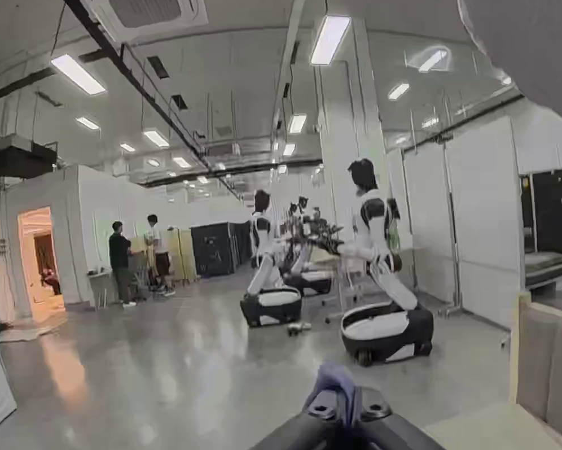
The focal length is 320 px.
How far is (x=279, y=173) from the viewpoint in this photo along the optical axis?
25.200 feet

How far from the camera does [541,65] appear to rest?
0.676 m

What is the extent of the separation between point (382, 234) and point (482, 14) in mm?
1573

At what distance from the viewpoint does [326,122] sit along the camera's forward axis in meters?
5.809

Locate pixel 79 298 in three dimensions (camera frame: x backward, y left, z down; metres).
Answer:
(-6.124, 4.473, 1.441)

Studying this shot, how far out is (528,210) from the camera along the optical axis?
334.4cm

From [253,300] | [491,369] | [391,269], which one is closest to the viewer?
[491,369]

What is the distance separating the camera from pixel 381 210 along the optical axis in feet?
6.906

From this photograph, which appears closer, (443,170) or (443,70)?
(443,170)

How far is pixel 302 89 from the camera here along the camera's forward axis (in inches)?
280.45

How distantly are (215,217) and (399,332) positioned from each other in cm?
614.2

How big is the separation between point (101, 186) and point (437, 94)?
28.532ft

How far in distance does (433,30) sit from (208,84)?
5.610 meters

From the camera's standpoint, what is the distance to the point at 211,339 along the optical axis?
11.326ft

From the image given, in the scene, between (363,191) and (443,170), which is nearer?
(363,191)

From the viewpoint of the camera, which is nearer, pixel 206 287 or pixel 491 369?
pixel 491 369

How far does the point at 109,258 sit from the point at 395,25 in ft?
26.241

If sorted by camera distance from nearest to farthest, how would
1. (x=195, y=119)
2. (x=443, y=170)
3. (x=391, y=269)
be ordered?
1. (x=391, y=269)
2. (x=443, y=170)
3. (x=195, y=119)

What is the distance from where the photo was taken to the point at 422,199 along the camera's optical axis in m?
3.442

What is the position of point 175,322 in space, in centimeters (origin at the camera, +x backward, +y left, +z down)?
(-433.2, 155.3, 133.6)

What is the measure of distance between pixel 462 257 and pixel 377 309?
1.098 metres

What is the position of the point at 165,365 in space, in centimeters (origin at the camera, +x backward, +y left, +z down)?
(-283.9, 118.6, 131.3)

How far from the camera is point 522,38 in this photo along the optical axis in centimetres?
68.2
